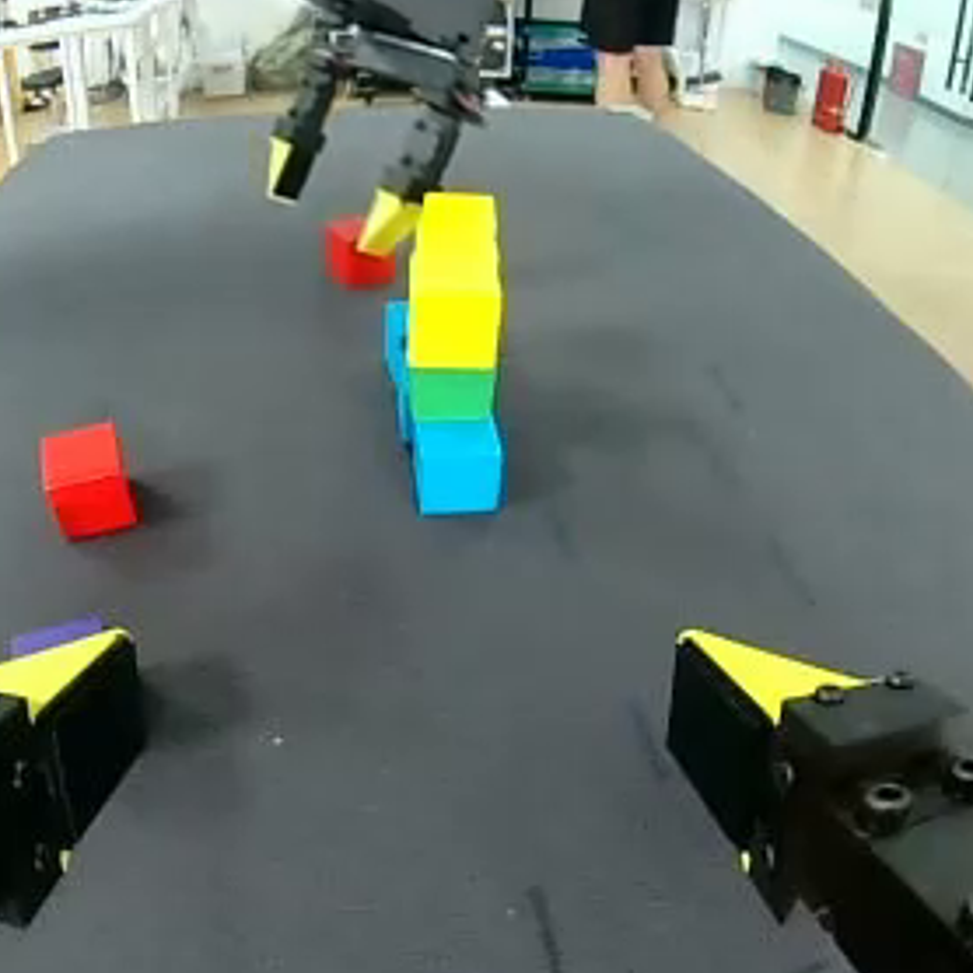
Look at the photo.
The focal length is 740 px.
### Before I do anything, I need to know how wide the blue cube at (460,453) is. Tell me briefly.
About 32 mm, judging by the image.

### Find the depth of the red cube at (85,481). Tell me briefly.
It's about 246 mm away.

